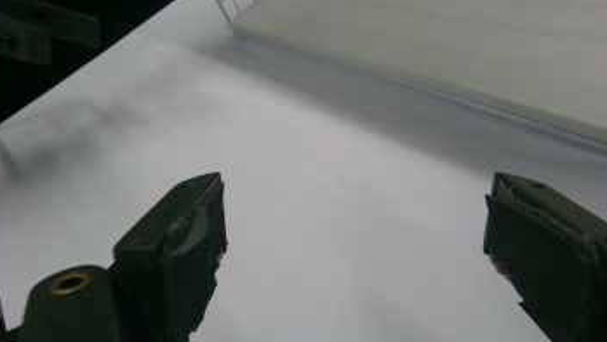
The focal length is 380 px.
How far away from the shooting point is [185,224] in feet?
0.258

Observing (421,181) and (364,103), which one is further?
(364,103)

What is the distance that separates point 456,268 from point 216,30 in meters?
0.381

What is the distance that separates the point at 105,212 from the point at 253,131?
135mm

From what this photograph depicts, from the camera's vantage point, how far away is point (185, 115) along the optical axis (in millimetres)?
358

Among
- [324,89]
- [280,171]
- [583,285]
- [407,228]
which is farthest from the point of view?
[324,89]

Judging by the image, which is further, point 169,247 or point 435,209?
point 435,209

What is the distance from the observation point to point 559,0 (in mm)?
251

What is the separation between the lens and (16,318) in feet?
0.890

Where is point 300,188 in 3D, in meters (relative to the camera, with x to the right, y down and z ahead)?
(-0.002, 0.012, 0.252)

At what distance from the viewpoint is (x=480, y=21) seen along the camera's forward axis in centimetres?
26.8

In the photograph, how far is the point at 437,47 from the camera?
0.881ft

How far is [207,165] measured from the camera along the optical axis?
30.0 cm

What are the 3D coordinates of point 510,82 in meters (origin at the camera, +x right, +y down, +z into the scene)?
(0.127, -0.054, 0.224)

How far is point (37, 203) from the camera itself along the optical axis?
35.2 centimetres

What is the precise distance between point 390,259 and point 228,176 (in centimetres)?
14.0

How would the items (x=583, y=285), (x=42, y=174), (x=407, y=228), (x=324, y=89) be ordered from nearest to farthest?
(x=583, y=285) → (x=407, y=228) → (x=324, y=89) → (x=42, y=174)

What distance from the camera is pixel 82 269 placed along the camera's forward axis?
0.070 meters

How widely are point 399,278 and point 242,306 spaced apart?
8.9cm

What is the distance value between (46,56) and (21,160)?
18.5 cm

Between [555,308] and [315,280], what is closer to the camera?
[555,308]

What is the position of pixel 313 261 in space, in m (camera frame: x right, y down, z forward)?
(0.006, 0.051, 0.214)

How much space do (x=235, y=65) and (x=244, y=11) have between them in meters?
0.085
